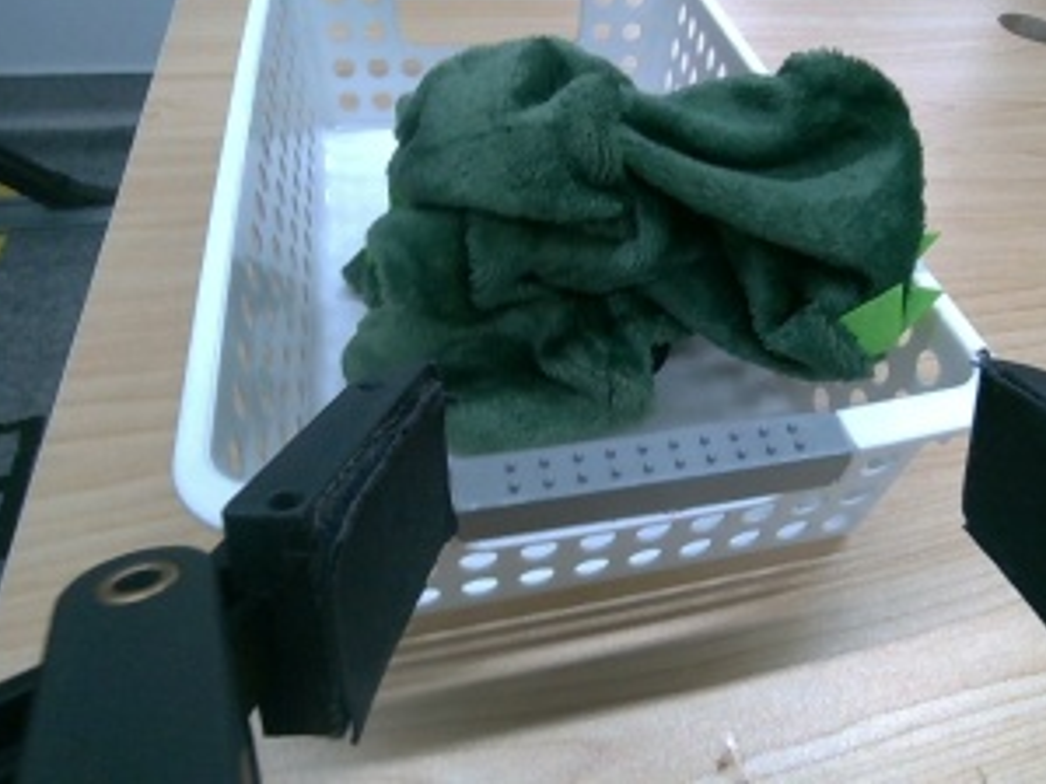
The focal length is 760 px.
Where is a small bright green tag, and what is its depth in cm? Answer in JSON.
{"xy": [890, 309], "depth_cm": 18.5}
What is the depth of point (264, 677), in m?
0.07
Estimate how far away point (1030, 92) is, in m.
0.46
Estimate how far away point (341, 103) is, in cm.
33.1
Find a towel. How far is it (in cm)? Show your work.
Position in the image: (641, 236)
Opposite edges: (366, 239), (915, 261)
Span in the image = √((915 − 366)² + (261 − 239)²) = 549 px
Real span ≈ 14.3 cm
Depth = focal length × real span ÷ span in the image = 760 × 14.3 ÷ 549 = 19.8 cm
